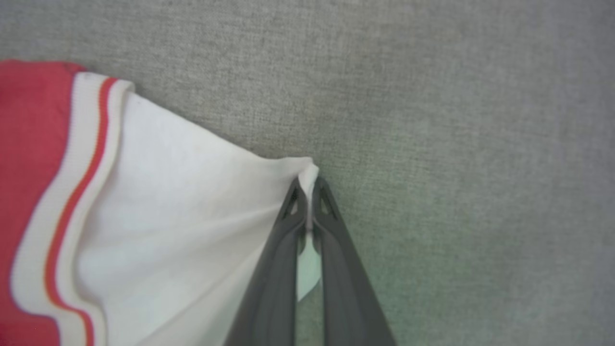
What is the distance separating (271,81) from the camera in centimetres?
10.2
